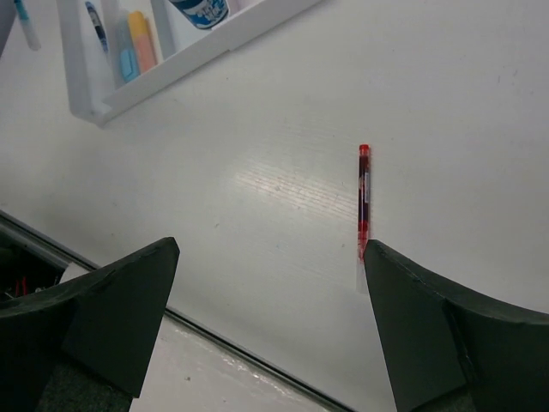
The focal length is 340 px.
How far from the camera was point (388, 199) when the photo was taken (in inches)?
12.53

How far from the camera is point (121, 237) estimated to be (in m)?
0.437

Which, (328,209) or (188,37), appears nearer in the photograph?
(328,209)

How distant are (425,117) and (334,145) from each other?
0.294ft

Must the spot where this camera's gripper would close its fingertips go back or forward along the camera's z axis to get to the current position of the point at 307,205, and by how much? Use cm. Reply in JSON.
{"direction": "forward", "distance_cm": 19.9}

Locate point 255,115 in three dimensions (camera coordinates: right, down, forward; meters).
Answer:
(-0.031, -0.101, 0.387)

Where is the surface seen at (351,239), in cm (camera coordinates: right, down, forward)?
(6.7, 3.5, 32.6)

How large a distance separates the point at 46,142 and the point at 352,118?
0.476m

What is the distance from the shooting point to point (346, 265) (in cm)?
32.4

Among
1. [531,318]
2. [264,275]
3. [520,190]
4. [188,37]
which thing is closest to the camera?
[531,318]

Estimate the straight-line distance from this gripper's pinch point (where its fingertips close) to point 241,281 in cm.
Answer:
22.8

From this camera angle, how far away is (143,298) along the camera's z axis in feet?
0.381

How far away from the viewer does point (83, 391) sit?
0.082m

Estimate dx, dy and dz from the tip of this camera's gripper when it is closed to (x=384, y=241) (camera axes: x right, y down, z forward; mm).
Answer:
(102, 16, 165)

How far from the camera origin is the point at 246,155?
38.3cm

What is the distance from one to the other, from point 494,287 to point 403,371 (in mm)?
225

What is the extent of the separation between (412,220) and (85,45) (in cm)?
54.2

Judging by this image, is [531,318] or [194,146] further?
[194,146]

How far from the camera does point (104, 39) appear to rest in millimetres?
501

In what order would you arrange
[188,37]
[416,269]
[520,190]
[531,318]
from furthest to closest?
[188,37]
[520,190]
[416,269]
[531,318]

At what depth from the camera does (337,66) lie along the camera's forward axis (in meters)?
0.357

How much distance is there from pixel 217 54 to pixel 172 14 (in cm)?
11.3

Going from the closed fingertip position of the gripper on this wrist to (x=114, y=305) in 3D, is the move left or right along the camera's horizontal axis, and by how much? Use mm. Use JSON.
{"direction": "left", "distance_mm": 42}

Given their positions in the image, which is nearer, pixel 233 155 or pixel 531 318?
pixel 531 318

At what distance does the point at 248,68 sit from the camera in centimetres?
40.0

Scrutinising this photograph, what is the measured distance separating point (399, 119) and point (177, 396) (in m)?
0.376

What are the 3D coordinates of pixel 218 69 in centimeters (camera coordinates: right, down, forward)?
(-7.9, -16.6, 41.6)
